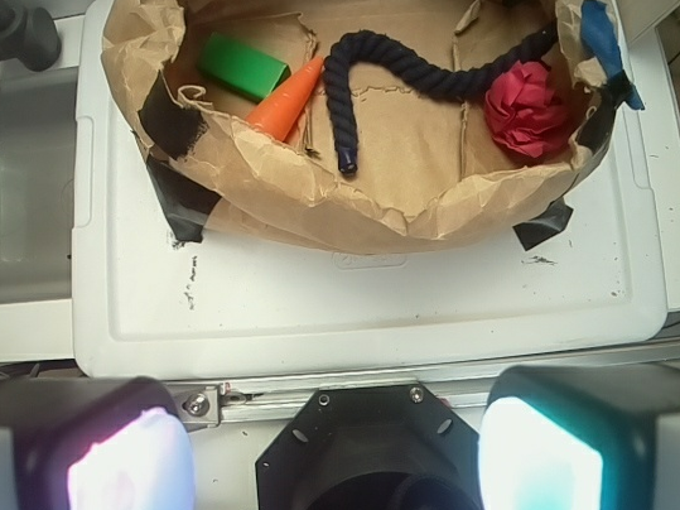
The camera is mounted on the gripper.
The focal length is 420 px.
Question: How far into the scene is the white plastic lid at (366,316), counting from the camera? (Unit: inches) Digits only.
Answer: 11.0

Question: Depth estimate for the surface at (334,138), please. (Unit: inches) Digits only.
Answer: 11.0

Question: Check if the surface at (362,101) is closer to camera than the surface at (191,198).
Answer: No

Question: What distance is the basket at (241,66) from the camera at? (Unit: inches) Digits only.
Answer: 11.0

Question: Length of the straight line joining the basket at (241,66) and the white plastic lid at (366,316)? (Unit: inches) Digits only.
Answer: 7.5

